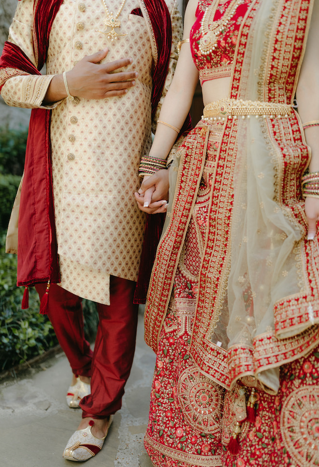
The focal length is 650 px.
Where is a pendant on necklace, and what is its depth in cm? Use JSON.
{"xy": [111, 25], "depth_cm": 180.0}
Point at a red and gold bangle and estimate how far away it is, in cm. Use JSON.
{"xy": [151, 165], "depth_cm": 178.8}
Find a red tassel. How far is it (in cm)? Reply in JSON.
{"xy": [45, 301], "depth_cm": 197.3}
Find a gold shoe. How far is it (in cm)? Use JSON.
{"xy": [84, 443], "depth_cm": 192.7}
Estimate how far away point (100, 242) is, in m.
1.845
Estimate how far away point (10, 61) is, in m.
1.876
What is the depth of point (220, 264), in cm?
160.6
